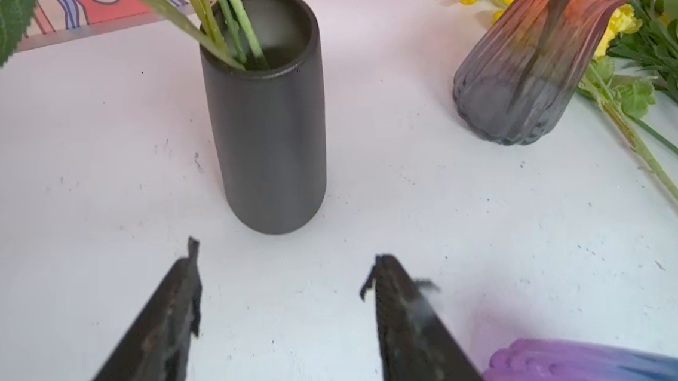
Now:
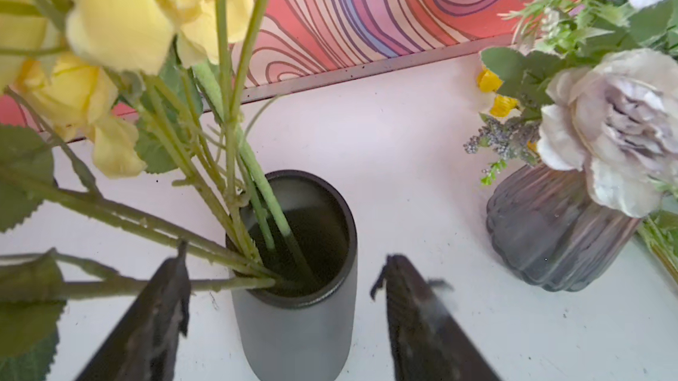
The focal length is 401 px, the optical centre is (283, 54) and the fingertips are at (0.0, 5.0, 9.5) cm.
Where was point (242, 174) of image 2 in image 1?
out of view
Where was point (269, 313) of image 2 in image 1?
[234, 91]
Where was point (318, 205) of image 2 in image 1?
[289, 35]
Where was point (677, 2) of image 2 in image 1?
out of view
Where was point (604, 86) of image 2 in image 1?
out of view
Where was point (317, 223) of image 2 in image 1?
[287, 53]
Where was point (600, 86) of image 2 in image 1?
out of view
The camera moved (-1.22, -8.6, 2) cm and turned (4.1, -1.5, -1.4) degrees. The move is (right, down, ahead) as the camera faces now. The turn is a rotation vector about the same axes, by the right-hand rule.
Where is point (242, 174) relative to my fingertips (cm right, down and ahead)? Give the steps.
In image 1: out of view, so can't triangulate
Estimated depth ≈ 22.0 cm
Right of the camera ≈ -2.2 cm
Down from the camera ≈ 6.2 cm
Offset = (right, down, depth) - fingertips = (-2.2, 6.2, 22.0) - (0.0, 5.0, 9.5) = (-2.2, 1.2, 12.5) cm
Between the fingers? no
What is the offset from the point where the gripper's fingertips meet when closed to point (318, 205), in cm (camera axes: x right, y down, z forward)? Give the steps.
In image 1: (289, 35)
Lens distortion: small
With the camera's turn undone = (289, 35) rotated by (-4.1, 1.5, 1.4) degrees = (300, 64)
Disparity in y = 64 - 205 = -141 px
Pixels from centre = 64 - 54 = 10 px
Depth = (focal length × move down - pixels from centre × move ahead) / disparity = (401 × (-8.6) - 10 × 2) / (-141) = (-3448.6 - 20) / (-141) = -3468.6 / (-141) = 24.6 cm
Right of the camera ≈ 2.2 cm
Down from the camera ≈ 8.7 cm
Offset = (right, down, depth) - fingertips = (2.2, 8.7, 24.6) - (0.0, 5.0, 9.5) = (2.2, 3.7, 15.1) cm
Between the fingers? no
